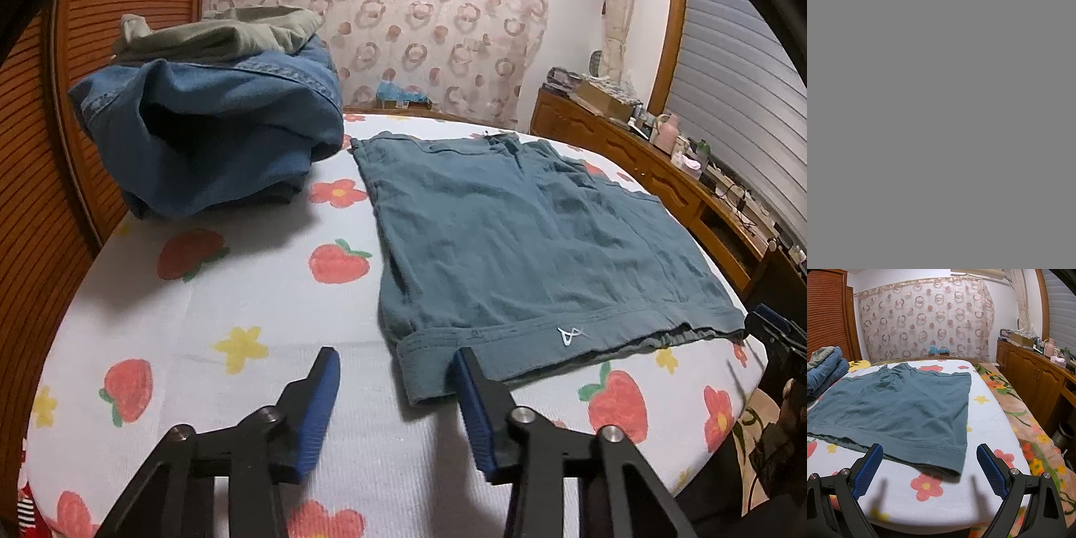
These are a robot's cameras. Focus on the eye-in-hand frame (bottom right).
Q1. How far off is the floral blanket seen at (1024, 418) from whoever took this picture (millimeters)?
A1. 578 millimeters.

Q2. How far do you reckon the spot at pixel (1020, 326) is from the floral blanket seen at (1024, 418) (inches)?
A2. 65.4 inches.

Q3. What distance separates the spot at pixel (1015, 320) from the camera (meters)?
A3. 1.593 meters.

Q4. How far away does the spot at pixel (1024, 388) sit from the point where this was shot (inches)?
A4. 50.8 inches.

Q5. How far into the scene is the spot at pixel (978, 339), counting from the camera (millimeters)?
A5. 1844 millimeters.

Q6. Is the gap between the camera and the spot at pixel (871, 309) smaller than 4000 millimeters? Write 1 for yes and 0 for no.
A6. 1

